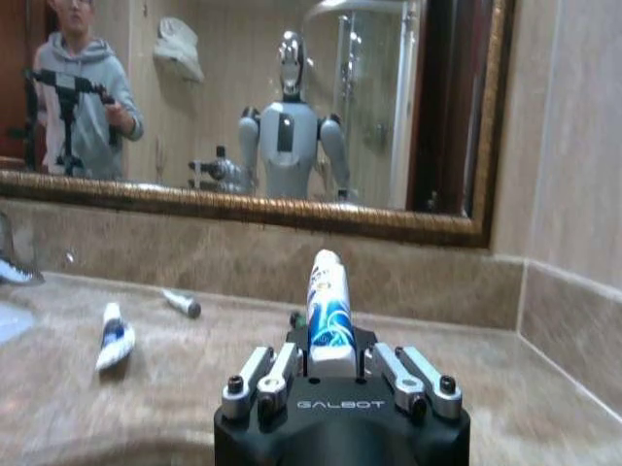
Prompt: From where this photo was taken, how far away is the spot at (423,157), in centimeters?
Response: 161.7 centimeters.

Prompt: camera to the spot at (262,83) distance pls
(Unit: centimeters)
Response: 279.1 centimeters.

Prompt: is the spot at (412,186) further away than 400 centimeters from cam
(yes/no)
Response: No.

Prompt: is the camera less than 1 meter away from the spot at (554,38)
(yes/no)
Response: Yes.

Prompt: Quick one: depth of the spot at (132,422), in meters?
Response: 0.344 meters.

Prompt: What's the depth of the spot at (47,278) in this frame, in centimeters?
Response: 71.9 centimeters.

